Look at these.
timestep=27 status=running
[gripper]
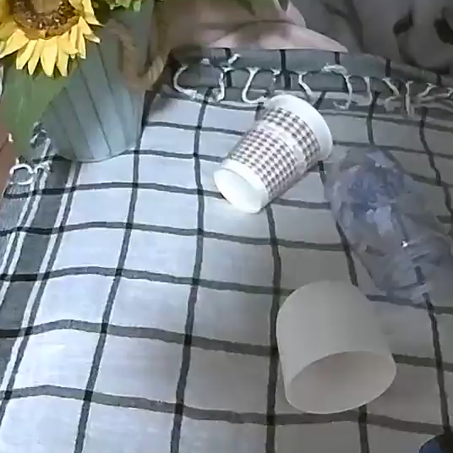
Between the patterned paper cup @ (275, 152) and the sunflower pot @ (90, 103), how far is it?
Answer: About 17.2 cm.
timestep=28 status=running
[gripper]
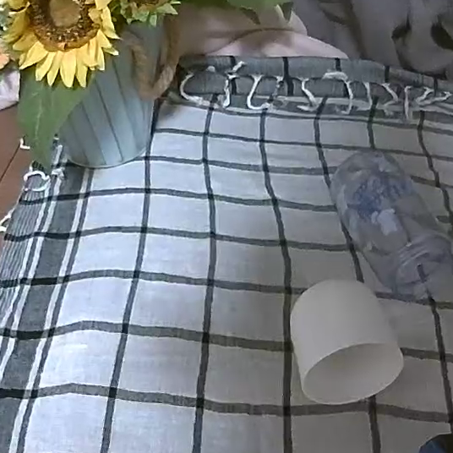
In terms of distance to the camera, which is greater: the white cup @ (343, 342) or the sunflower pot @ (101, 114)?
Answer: The sunflower pot.
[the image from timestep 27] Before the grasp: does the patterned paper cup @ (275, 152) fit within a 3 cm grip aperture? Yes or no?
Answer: no
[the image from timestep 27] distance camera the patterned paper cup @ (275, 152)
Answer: Approximately 41.6 cm.
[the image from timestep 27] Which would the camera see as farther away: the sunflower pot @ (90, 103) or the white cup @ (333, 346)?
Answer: Farther: the sunflower pot
